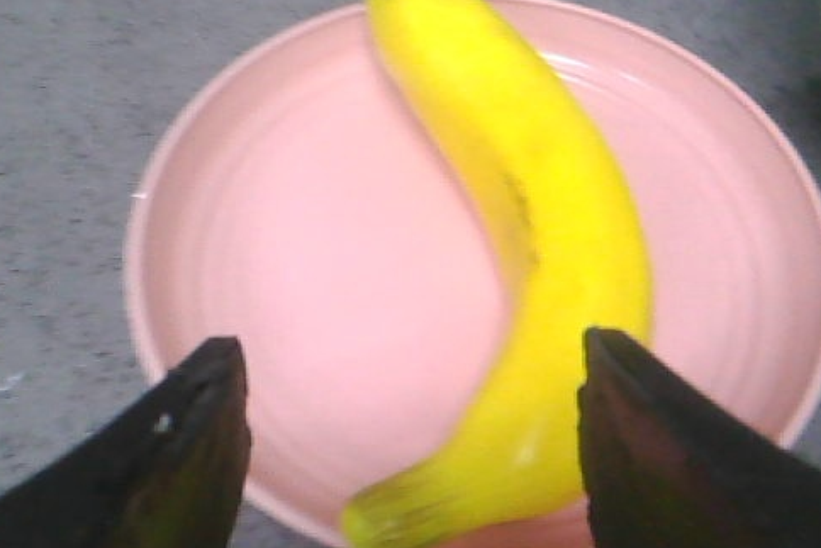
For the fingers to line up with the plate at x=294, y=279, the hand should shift 3.4 cm left.
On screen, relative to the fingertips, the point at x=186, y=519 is lower.
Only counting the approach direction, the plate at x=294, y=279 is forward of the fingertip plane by 13.1 cm.
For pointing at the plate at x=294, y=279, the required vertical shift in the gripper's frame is down.
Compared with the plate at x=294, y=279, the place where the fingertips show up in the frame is lower.
